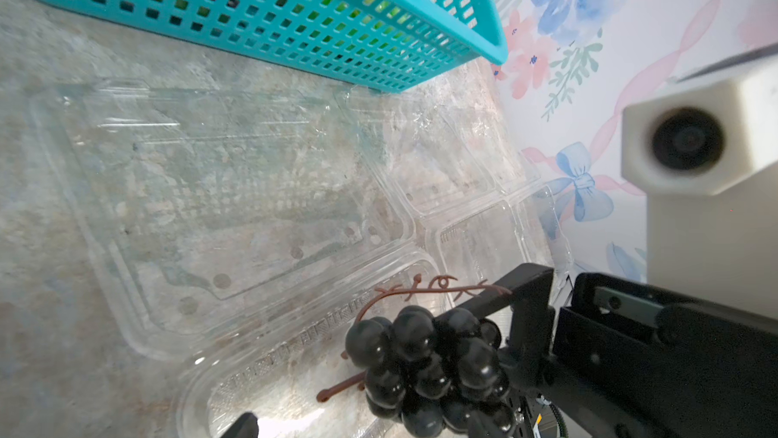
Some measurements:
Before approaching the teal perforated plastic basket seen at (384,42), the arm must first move 1.4 centimeters to the right and 12.4 centimeters up.
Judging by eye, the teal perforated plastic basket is 20.6 centimeters from the camera.
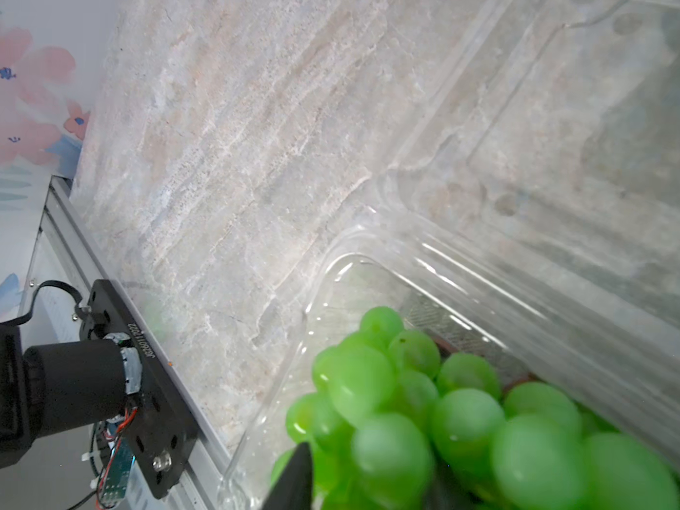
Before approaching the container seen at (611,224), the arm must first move 8.3 centimeters to the right and 5.0 centimeters up.
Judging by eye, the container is 11.8 centimeters from the camera.
